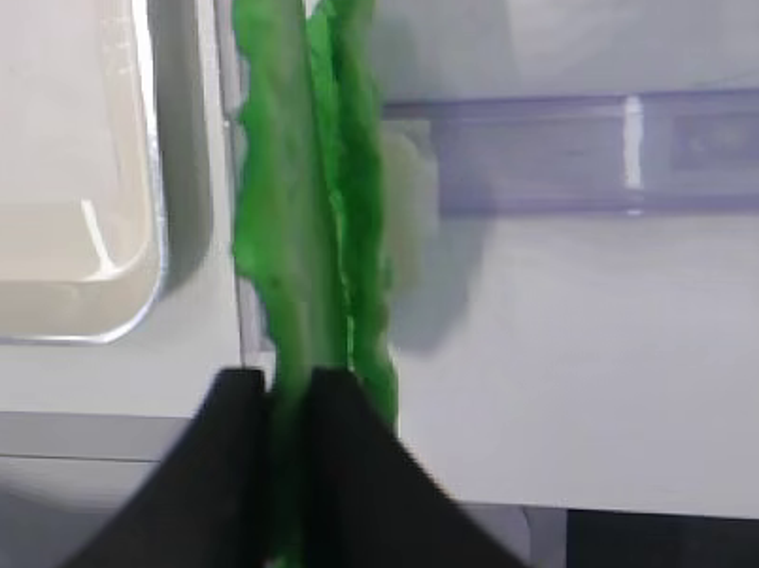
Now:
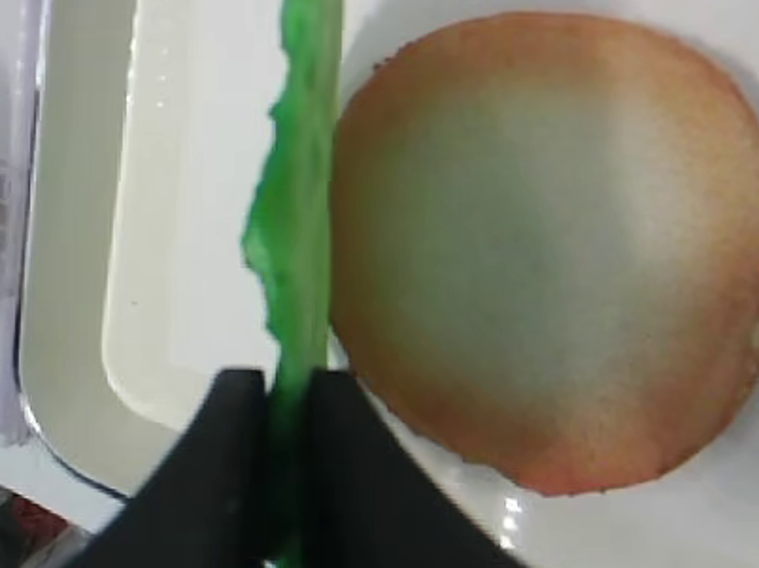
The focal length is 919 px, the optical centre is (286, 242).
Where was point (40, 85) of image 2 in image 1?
out of view
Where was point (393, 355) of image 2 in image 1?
out of view
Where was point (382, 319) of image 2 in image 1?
out of view
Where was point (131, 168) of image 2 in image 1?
out of view
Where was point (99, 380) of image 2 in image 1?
out of view
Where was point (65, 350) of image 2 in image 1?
out of view
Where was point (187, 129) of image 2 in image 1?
out of view
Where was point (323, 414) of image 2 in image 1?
on the gripper
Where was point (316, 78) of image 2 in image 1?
out of view
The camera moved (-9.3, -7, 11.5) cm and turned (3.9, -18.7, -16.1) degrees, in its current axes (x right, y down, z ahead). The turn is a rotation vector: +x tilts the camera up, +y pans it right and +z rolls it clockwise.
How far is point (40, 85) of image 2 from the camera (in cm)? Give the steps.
Same point in image 1: out of view, so can't triangulate
Estimated depth ≈ 23.4 cm
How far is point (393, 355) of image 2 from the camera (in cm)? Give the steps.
Same point in image 1: out of view, so can't triangulate
Estimated depth ≈ 20.1 cm
